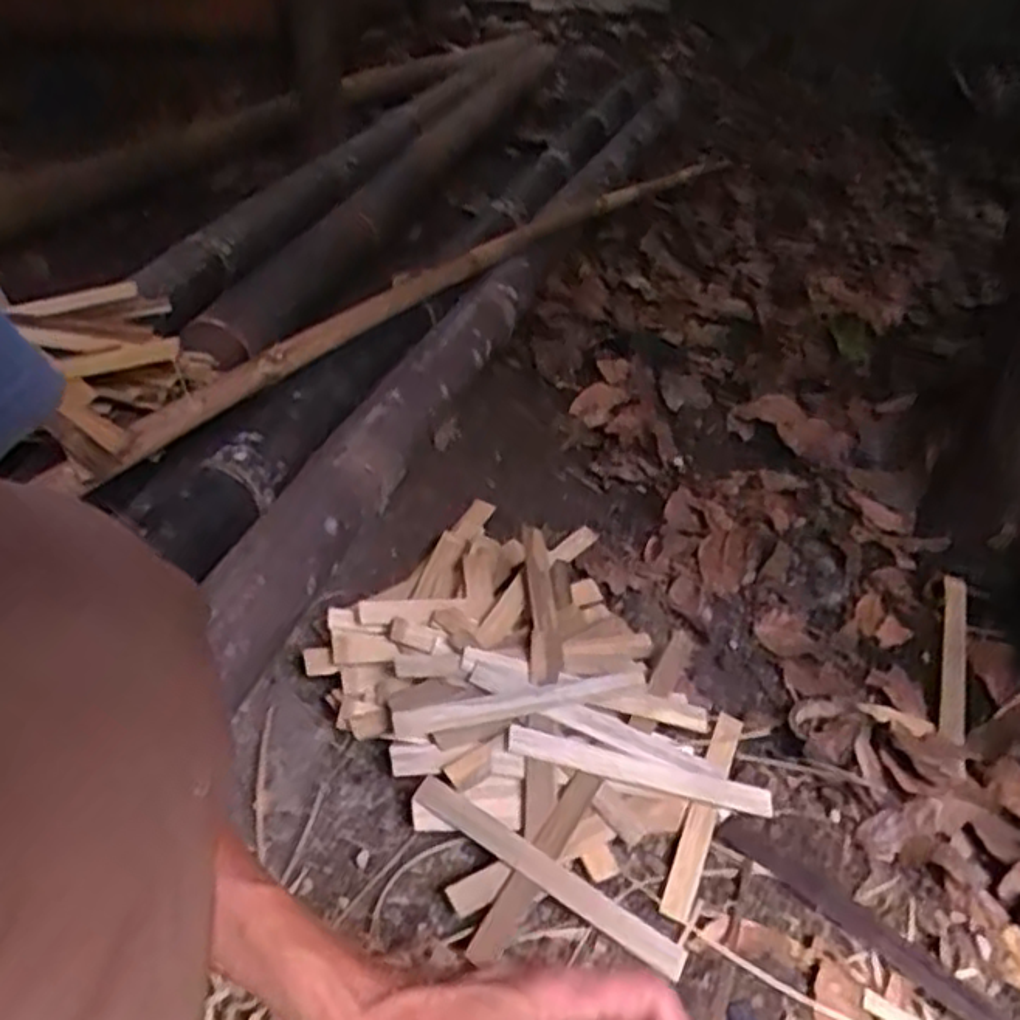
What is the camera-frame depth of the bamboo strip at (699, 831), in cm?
75.9
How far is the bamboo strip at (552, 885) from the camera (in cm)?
68.6
